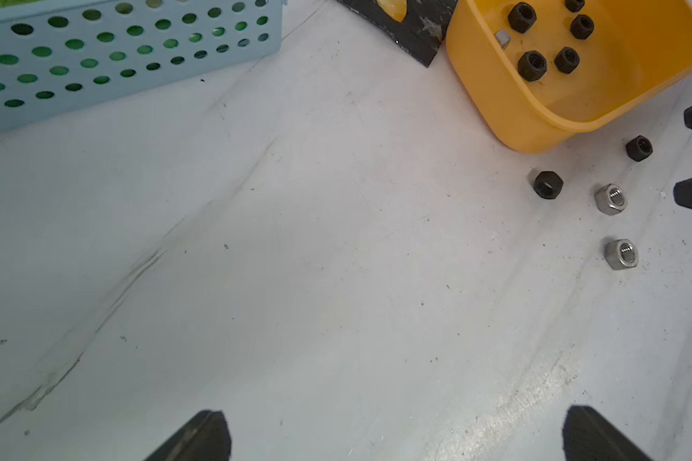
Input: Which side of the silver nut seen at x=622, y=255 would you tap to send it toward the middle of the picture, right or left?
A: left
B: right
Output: B
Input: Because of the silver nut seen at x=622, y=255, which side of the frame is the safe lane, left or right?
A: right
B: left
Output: B
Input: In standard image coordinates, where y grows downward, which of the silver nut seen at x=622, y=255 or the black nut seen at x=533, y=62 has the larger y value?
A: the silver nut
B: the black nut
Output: A
